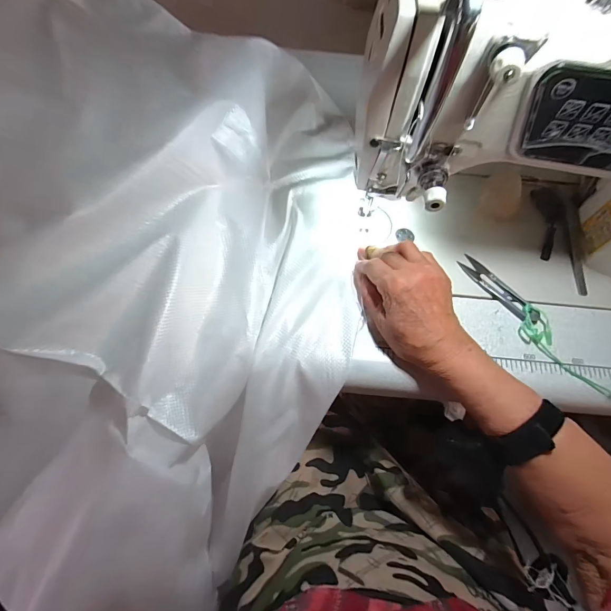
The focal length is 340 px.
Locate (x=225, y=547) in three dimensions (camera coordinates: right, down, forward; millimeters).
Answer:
(-94, 283, 388)

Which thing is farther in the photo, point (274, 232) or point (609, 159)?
point (274, 232)

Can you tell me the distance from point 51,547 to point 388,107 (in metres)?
0.433

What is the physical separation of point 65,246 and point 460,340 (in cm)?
35.7

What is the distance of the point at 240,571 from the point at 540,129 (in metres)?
0.517

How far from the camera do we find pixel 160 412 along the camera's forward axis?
302mm

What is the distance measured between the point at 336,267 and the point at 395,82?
0.180 metres

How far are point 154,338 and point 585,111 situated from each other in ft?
1.143

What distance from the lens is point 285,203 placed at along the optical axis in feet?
1.272

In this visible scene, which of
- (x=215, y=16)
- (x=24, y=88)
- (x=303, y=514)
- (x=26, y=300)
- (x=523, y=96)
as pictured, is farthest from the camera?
(x=215, y=16)

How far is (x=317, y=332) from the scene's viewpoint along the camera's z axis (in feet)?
1.138

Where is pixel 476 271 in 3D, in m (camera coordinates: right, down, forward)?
(0.191, -0.036, 0.381)

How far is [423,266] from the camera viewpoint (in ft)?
1.067

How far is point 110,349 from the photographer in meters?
0.293

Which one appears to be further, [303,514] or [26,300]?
[303,514]

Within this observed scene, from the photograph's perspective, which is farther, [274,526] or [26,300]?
[274,526]

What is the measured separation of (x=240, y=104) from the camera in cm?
35.7

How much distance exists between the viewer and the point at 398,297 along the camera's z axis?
310 millimetres

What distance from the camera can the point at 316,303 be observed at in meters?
0.357

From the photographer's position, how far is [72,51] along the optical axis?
1.223ft

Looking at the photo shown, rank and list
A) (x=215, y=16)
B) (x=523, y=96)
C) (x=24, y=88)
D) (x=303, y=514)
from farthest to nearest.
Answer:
(x=215, y=16), (x=303, y=514), (x=24, y=88), (x=523, y=96)

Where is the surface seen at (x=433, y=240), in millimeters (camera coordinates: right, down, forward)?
(150, -75, 403)

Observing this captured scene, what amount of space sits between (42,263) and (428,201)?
322 millimetres
